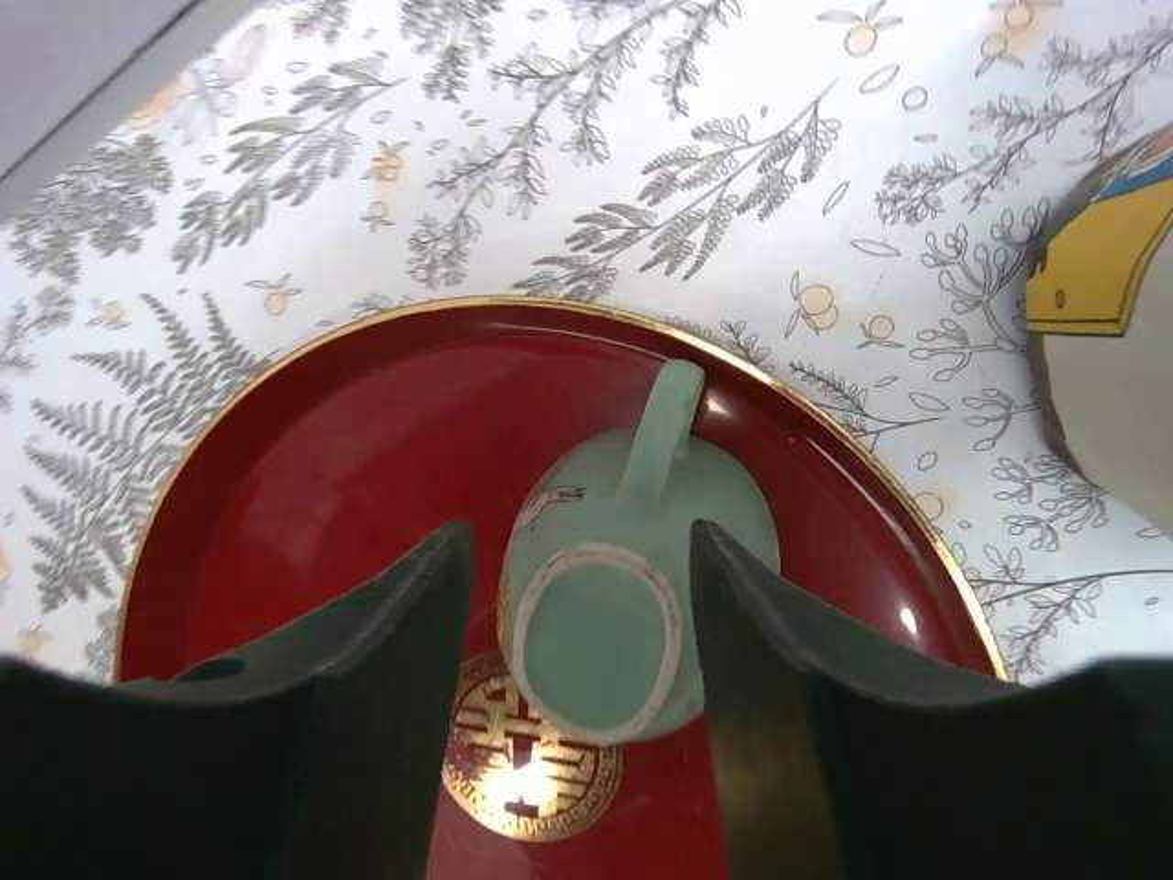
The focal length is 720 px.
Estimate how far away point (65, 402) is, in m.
0.287
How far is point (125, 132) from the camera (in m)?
0.267
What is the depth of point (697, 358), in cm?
20.4
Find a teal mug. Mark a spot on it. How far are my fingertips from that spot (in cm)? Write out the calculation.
Where the fingertips would meet: pixel (580, 540), depth ≈ 14.9 cm
Teal mug: pixel (592, 600), depth ≈ 17.0 cm
Ahead = object depth - fingertip depth = 17.0 - 14.9 = 2.1 cm
Right of the fingertips ≈ 0.3 cm
Down from the fingertips ≈ 1.7 cm
Straight-line distance = sqrt(ahead^2 + right^2 + down^2) = sqrt(2.1^2 + 0.3^2 + 1.7^2) = 2.7 cm
